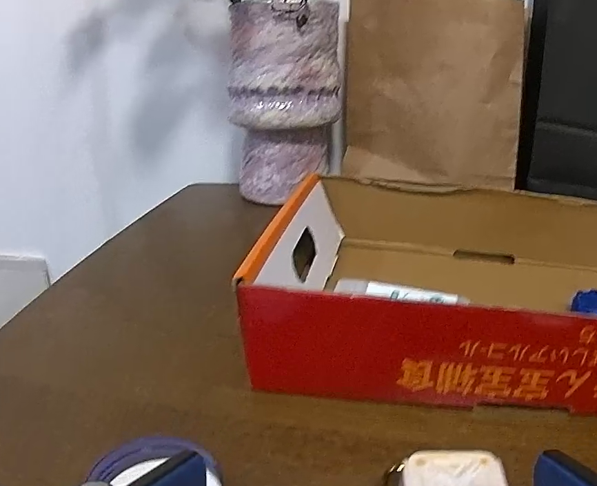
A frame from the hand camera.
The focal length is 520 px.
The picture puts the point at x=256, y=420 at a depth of 26.8 cm.
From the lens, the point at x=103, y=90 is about 73.5 cm away.
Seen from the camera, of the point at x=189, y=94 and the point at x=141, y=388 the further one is the point at x=189, y=94.
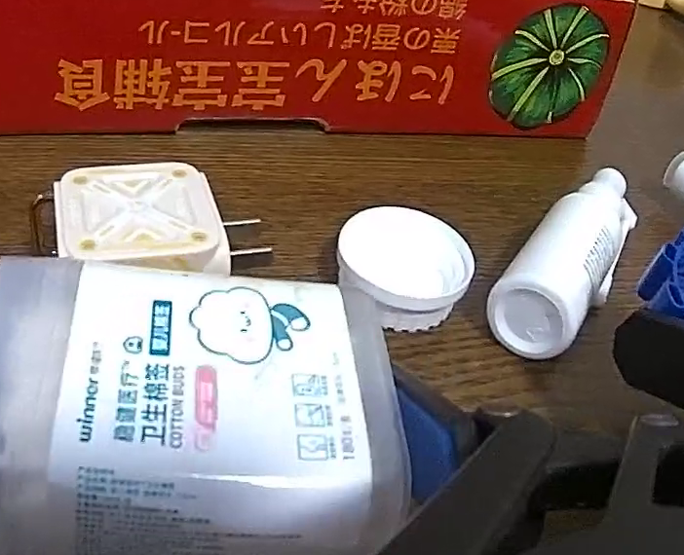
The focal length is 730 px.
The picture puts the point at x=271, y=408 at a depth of 11.6 cm.
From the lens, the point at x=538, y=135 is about 31.8 cm away.
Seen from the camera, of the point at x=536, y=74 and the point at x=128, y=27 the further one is the point at x=536, y=74.
